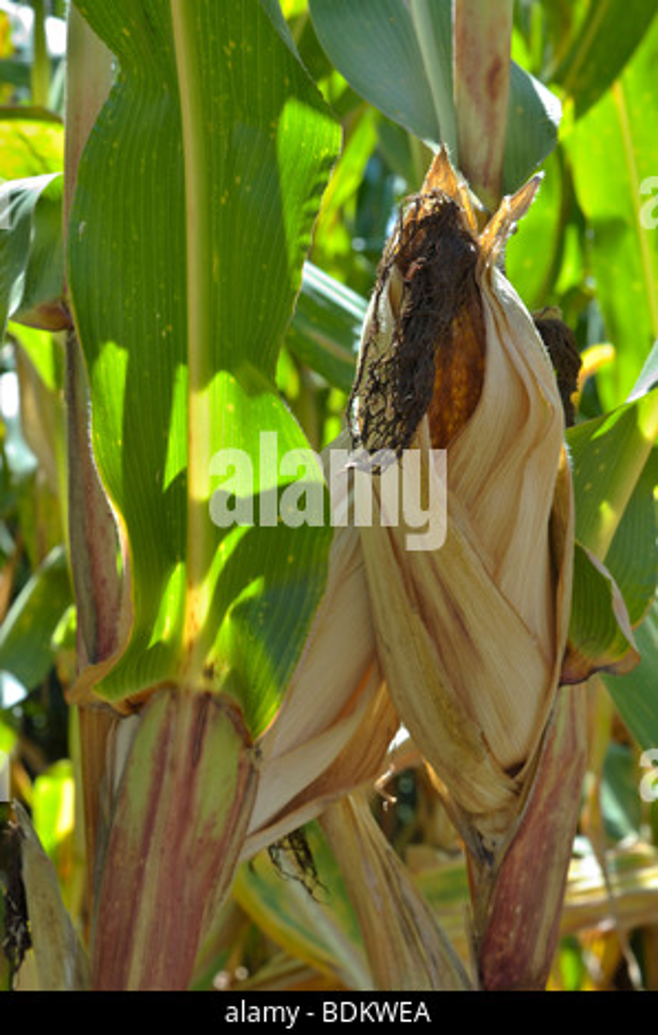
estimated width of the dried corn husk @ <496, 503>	7.1 cm
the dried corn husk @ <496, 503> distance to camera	62.2 cm
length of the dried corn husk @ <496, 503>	24.5 cm
